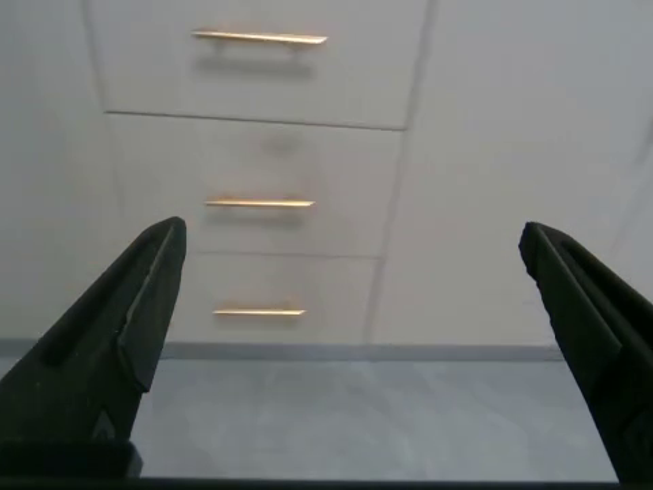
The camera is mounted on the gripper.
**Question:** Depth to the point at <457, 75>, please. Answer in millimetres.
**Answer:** 596 mm

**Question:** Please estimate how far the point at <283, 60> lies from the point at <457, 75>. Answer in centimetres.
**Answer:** 23.3 cm

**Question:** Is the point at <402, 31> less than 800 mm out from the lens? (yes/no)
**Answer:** yes

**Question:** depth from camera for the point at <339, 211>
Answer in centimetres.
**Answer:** 71.9 cm

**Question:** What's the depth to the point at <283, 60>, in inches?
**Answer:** 22.2 in

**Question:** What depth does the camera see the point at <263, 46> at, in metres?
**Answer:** 0.551 m

